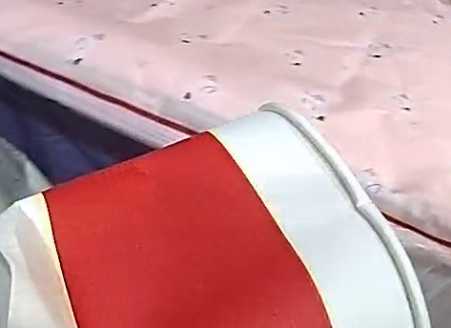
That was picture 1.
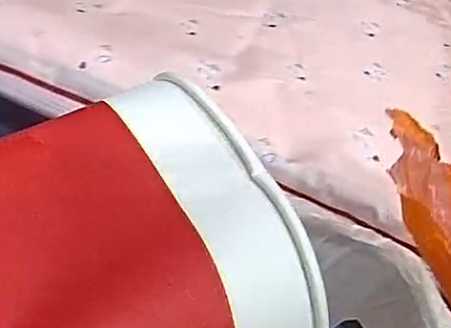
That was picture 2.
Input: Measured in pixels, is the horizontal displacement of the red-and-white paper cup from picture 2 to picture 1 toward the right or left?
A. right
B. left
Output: A. right
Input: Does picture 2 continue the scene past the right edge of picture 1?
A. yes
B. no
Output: A. yes
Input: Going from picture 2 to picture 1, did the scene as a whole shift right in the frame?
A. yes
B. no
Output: A. yes
